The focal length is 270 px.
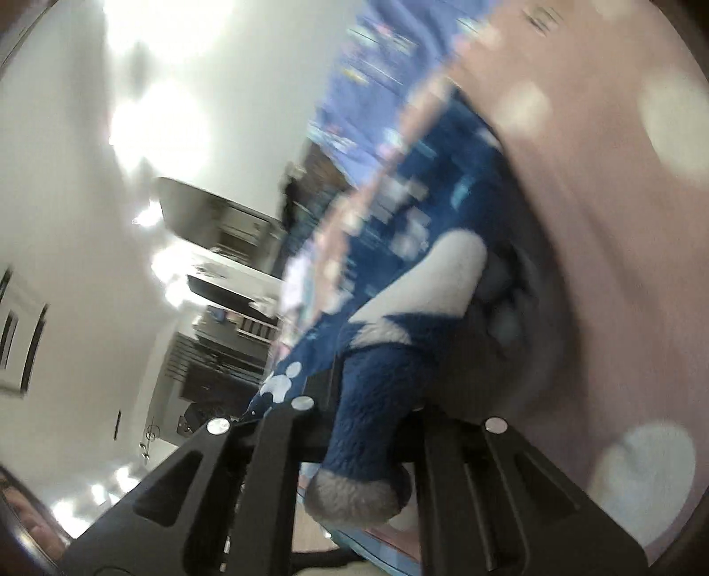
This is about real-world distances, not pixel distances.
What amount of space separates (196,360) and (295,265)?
15.608 feet

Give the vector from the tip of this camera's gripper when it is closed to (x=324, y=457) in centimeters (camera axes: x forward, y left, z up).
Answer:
(-6.3, 1.0, -1.4)

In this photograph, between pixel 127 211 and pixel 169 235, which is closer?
pixel 127 211

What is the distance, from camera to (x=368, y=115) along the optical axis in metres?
1.037

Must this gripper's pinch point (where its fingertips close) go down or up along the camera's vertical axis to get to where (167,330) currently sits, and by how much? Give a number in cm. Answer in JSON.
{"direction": "down", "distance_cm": 80.8}

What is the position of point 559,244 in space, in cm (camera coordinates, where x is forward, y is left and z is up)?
(13.4, -12.7, 2.3)

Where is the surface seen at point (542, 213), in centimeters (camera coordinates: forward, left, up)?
(15.1, -12.9, 4.7)

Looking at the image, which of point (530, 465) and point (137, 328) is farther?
point (137, 328)

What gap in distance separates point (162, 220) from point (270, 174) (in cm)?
188.8

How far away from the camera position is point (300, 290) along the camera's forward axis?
3.651 feet

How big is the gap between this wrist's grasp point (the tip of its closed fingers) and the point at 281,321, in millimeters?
1230

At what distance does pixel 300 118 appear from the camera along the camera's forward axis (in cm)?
135.4

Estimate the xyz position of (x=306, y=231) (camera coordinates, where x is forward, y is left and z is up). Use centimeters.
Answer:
(144.5, 26.5, 27.1)

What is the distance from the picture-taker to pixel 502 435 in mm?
60

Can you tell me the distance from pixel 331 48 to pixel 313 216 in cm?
92.5

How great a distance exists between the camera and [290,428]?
0.067 metres

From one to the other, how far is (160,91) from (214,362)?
487.3 cm

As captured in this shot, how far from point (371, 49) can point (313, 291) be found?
1.016 metres

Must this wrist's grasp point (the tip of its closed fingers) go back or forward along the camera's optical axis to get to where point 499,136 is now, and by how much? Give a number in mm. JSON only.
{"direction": "forward", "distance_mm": 91}

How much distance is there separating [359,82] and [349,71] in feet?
0.236

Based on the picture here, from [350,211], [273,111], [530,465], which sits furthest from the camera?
[273,111]

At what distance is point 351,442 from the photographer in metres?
0.065

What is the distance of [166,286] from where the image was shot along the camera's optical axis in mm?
3378

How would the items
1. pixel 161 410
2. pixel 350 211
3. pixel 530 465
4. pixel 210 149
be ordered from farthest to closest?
pixel 161 410, pixel 210 149, pixel 350 211, pixel 530 465

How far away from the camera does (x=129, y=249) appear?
2.219m

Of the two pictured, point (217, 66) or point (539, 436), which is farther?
point (217, 66)

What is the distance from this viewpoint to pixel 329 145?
124.3cm
